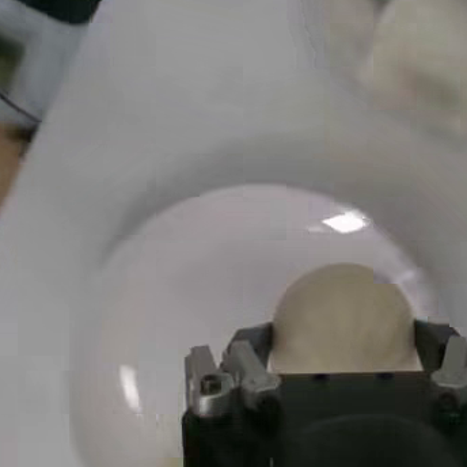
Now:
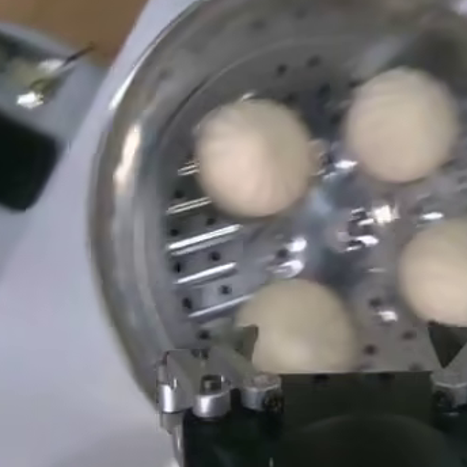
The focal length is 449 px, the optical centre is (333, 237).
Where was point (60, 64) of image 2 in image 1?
out of view
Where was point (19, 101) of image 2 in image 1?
out of view
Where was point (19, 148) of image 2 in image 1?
out of view
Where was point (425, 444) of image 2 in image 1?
on the gripper
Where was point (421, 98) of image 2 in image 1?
out of view
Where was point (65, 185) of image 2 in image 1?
out of view
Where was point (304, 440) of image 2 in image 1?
on the gripper
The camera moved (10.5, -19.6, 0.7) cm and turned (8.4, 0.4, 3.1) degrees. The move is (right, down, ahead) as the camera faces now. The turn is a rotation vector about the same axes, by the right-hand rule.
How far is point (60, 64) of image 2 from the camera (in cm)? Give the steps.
Same point in image 1: out of view, so can't triangulate
Estimated depth ≈ 98.7 cm
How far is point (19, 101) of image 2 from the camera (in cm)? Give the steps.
Same point in image 1: out of view, so can't triangulate
Estimated depth ≈ 98.6 cm
